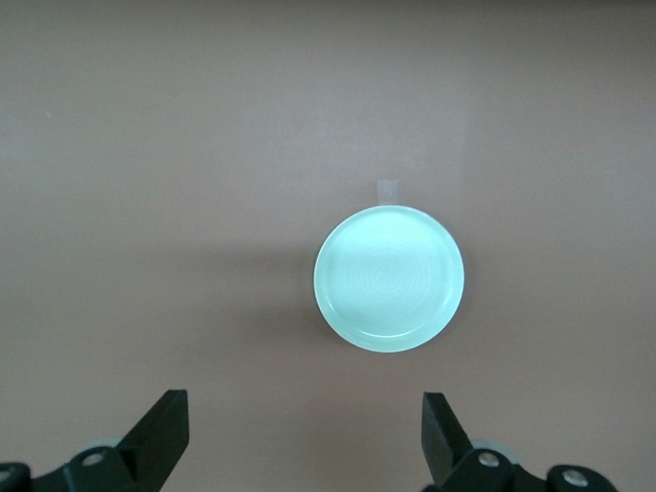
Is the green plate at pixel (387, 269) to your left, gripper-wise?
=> No
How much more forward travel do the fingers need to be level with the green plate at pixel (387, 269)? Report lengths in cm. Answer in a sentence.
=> The forward offset of the green plate at pixel (387, 269) from the gripper's fingertips along the tool axis is 33.4 centimeters.
